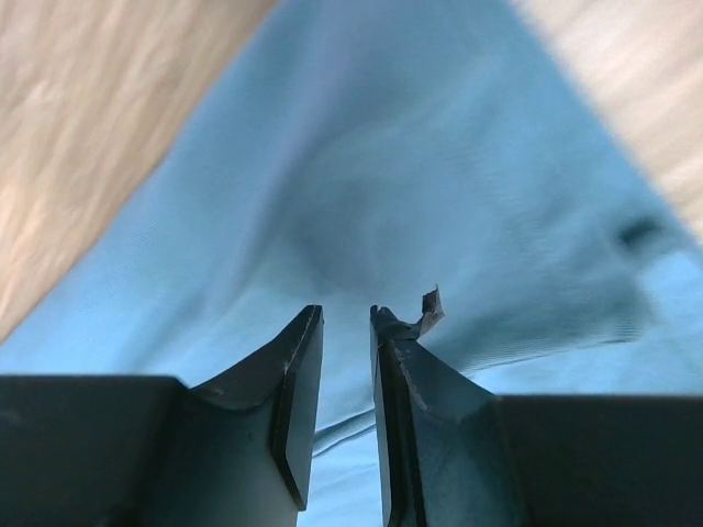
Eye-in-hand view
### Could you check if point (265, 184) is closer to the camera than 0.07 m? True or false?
false

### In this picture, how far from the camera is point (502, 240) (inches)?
about 5.5 in

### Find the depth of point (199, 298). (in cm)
about 17.4 cm

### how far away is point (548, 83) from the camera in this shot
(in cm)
about 11.2 cm

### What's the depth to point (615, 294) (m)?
about 0.144 m

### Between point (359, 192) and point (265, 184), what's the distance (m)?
about 0.031 m

